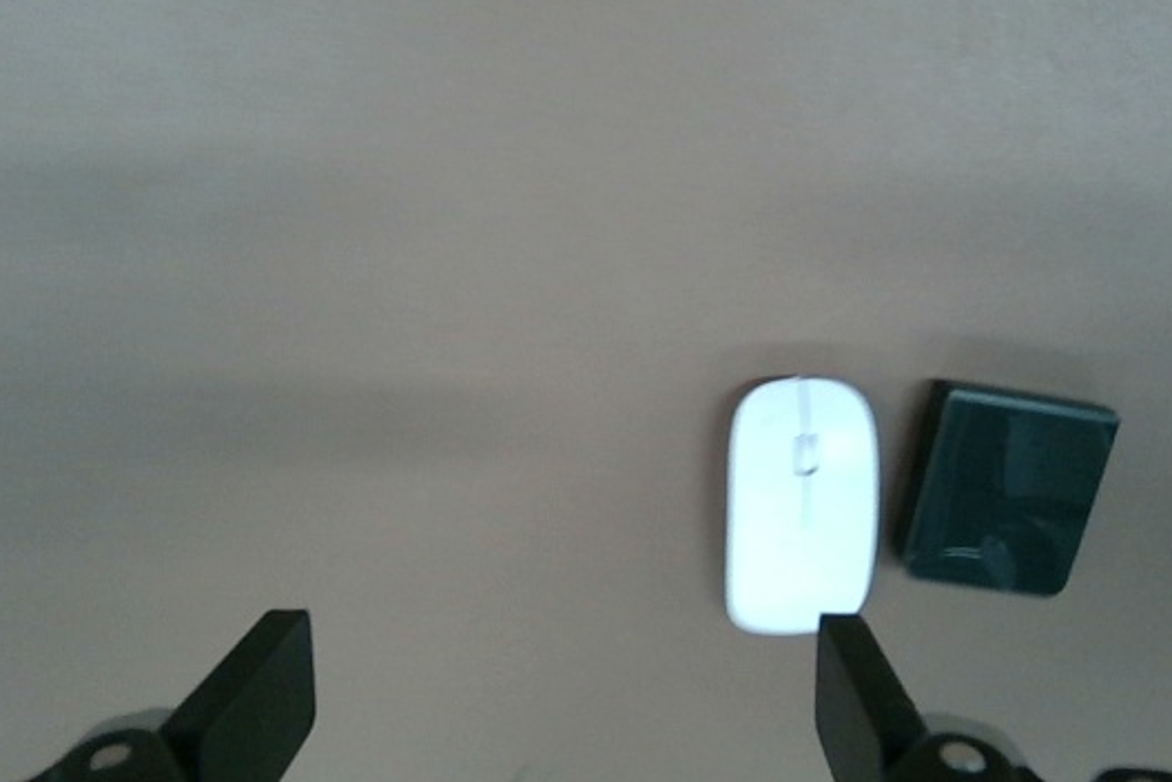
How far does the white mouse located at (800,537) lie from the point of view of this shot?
Approximately 334 mm.
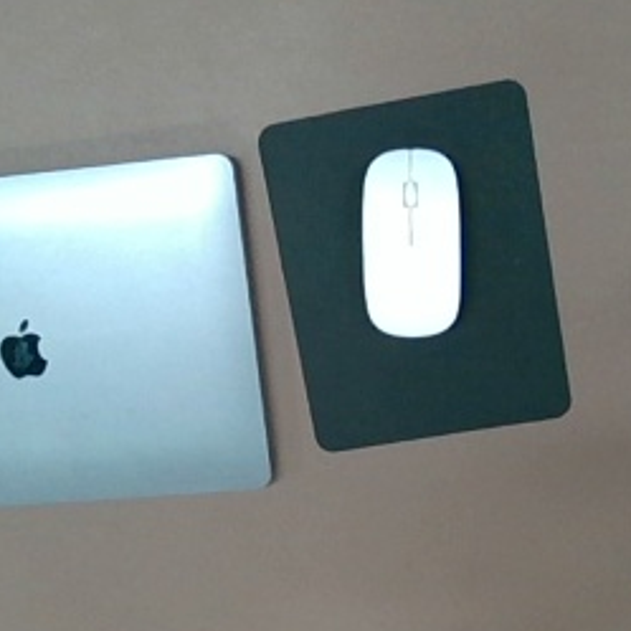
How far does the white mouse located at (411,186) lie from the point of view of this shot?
Approximately 581 mm.
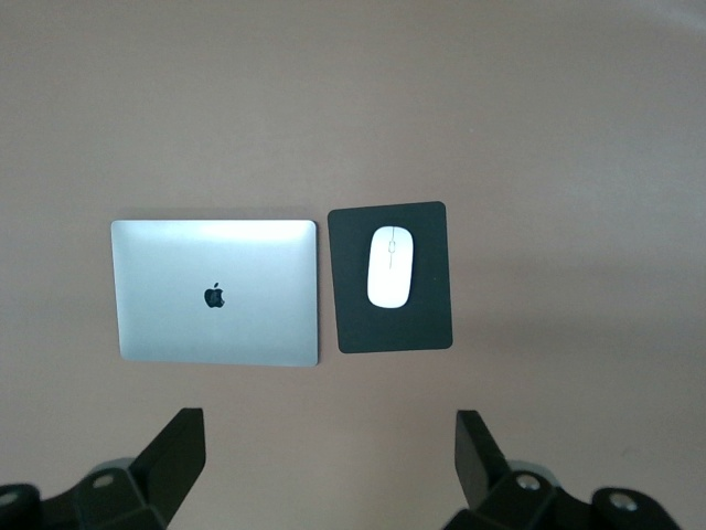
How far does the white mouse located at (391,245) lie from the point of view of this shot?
Approximately 580 mm.
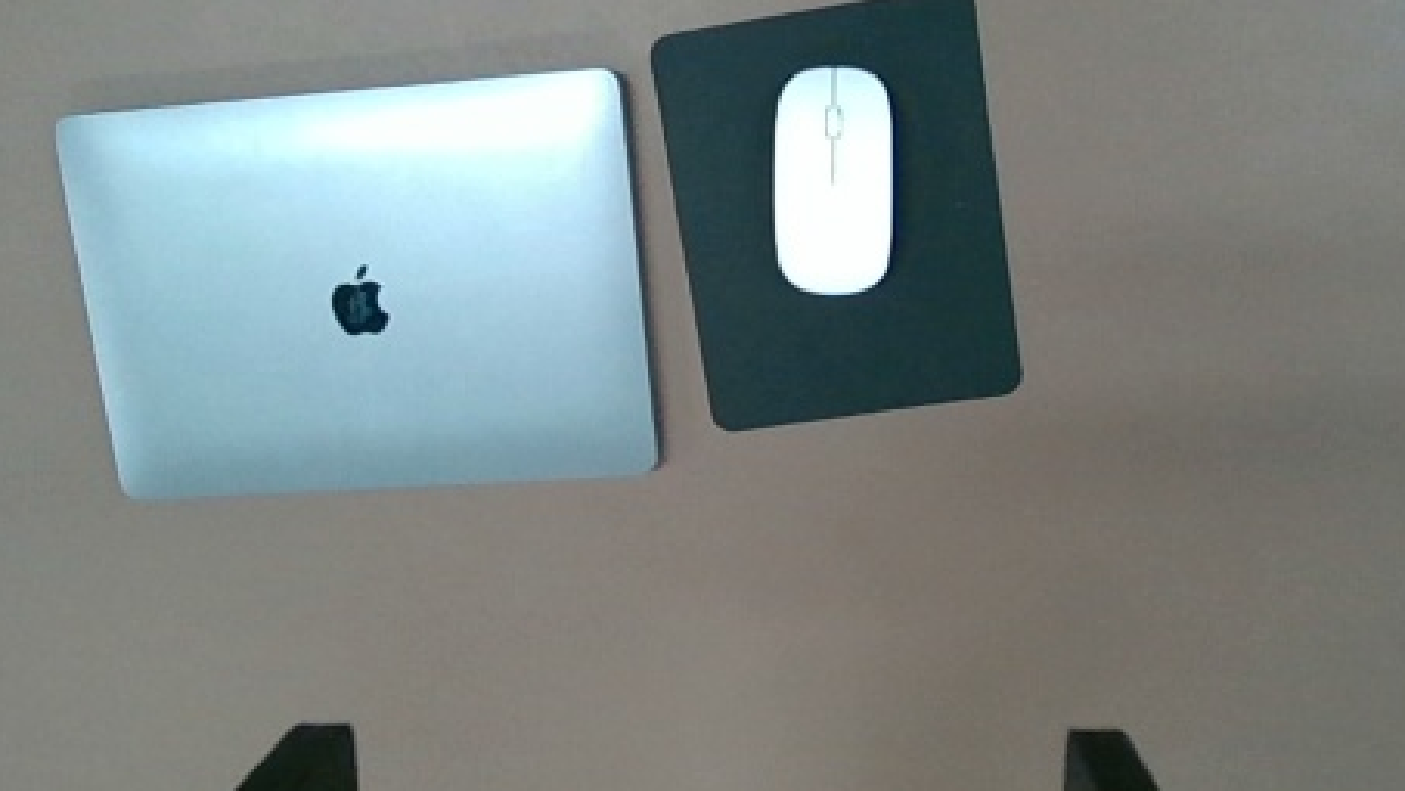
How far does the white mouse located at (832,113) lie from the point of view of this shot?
Approximately 589 mm.
